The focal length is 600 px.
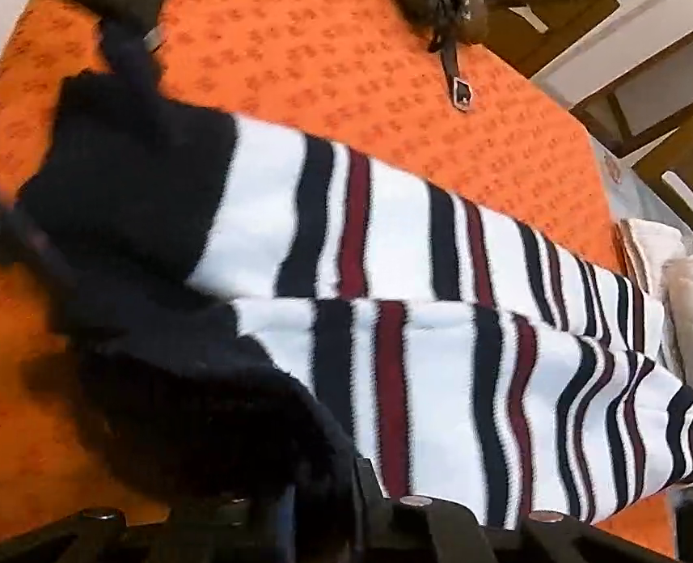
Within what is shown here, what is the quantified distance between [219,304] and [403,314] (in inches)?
3.25

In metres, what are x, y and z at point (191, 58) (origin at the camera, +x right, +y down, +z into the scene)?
(-0.087, -0.128, 0.321)

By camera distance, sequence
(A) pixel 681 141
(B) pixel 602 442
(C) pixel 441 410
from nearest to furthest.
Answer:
1. (C) pixel 441 410
2. (B) pixel 602 442
3. (A) pixel 681 141

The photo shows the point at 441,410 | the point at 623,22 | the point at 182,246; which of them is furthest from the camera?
the point at 623,22

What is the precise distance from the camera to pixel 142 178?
0.761ft

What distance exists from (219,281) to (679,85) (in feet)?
13.44

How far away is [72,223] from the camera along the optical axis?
21.2cm

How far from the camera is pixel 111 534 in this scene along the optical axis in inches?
3.02

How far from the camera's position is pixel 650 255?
0.59m

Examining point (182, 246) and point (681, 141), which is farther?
point (681, 141)

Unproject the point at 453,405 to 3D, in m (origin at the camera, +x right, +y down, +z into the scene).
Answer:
(0.051, 0.058, 0.281)

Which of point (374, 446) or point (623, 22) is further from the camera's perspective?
point (623, 22)

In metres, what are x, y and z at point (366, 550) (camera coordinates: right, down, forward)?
(0.003, 0.040, 0.085)

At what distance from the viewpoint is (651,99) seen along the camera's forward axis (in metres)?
3.56

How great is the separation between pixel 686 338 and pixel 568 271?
0.686 feet

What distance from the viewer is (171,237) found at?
231 millimetres

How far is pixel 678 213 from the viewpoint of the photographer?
95.8 cm

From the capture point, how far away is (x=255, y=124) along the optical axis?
0.916 feet

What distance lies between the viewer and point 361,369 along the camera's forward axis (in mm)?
255

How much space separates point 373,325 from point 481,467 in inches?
3.63

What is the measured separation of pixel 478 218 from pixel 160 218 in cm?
20.6

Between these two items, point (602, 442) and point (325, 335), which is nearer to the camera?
point (325, 335)

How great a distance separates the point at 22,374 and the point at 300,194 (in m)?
0.15
